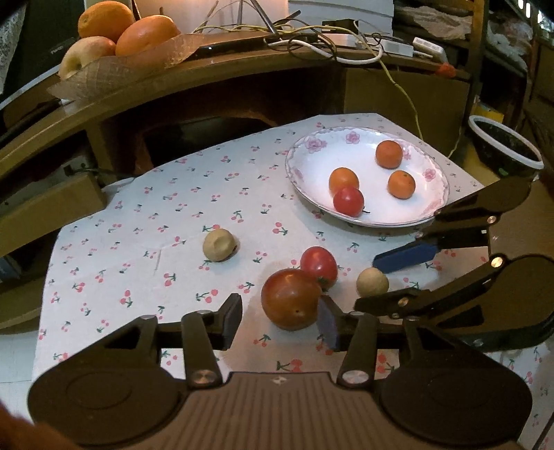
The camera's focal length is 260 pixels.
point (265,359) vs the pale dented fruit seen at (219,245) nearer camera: point (265,359)
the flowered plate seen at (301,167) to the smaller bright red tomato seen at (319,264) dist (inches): 5.1
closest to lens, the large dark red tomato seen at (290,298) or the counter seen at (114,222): large dark red tomato
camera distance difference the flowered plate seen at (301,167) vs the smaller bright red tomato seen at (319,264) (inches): 3.4
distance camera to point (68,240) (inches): 9.7
